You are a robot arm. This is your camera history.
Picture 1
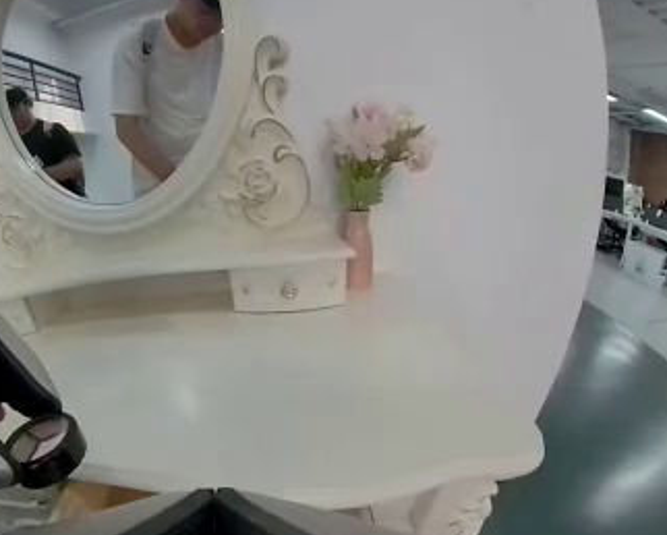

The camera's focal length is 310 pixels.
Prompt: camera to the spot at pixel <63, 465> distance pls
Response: about 9.8 cm

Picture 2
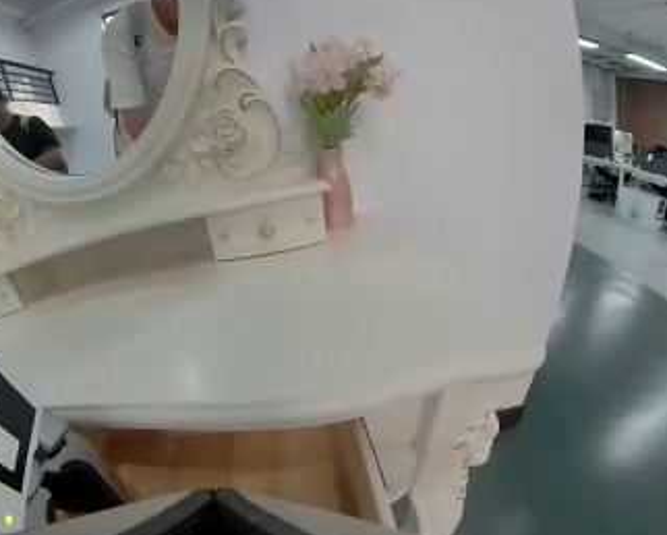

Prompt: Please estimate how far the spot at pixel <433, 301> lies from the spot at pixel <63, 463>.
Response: about 34.7 cm

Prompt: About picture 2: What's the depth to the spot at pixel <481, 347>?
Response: about 25.4 cm

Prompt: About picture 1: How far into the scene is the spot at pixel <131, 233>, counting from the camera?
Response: about 48.7 cm

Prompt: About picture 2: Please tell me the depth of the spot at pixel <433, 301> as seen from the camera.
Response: about 32.3 cm

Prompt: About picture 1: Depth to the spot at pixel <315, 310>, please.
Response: about 48.0 cm

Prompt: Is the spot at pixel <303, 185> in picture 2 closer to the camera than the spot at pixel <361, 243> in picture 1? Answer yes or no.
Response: yes

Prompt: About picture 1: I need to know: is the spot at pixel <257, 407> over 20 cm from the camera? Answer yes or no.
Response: yes

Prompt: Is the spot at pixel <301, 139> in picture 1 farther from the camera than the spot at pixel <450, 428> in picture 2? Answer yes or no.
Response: yes

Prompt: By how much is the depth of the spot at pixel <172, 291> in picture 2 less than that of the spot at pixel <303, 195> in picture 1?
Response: 15.2 cm

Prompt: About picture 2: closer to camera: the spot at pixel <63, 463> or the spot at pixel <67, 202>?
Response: the spot at pixel <63, 463>

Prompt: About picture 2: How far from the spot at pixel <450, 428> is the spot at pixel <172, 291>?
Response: about 36.7 cm

